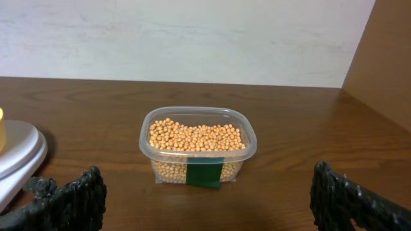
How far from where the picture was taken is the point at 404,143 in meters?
0.436

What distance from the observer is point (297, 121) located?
0.478 metres

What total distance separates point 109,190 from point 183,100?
0.285 metres

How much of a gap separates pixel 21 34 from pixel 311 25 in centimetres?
75.3

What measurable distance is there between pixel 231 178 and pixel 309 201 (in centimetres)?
11.2

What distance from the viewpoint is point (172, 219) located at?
254 millimetres

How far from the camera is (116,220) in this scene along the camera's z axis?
0.248 meters

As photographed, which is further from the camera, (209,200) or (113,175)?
(113,175)

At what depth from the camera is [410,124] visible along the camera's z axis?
0.487 m

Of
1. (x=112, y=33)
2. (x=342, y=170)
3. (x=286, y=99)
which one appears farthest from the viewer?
(x=286, y=99)

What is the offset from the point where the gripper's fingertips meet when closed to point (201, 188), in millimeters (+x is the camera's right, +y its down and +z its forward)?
(-3, 71, 201)

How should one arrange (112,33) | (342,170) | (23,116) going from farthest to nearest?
(112,33) → (23,116) → (342,170)

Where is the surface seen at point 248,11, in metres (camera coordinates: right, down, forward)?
(0.118, -0.268, 0.542)

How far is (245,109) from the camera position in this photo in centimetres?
50.3

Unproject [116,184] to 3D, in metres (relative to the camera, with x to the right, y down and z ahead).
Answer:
(-0.123, 0.098, 0.293)

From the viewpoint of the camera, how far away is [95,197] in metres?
0.088

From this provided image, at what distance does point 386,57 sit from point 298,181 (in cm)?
47.5

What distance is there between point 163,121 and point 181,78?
31.0 cm

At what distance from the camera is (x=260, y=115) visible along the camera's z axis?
487 mm

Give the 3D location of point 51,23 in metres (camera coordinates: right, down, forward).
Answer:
(-0.369, -0.220, 0.500)

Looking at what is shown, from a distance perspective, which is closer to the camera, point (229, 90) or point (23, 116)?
point (23, 116)

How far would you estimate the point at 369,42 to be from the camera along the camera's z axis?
59.2 centimetres

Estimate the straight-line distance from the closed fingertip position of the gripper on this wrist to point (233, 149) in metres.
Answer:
0.200

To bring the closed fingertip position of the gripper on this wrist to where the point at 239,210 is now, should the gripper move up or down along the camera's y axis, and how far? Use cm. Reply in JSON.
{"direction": "down", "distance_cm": 9.1}

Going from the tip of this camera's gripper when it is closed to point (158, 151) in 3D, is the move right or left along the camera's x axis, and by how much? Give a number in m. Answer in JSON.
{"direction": "left", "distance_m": 0.054}

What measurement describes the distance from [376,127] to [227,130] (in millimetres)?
399

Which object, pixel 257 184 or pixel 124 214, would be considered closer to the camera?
pixel 124 214
